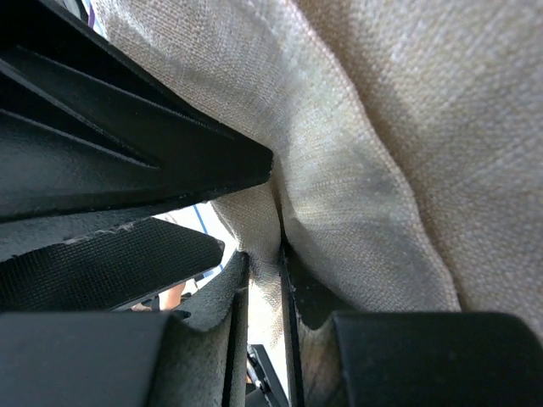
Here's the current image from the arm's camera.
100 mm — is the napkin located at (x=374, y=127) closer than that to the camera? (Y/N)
Y
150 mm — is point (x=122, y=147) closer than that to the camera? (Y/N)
Y
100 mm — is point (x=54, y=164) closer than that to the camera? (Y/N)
Y
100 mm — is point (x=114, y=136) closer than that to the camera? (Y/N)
Y
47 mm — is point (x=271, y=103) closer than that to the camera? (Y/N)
N
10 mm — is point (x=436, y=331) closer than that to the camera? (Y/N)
N
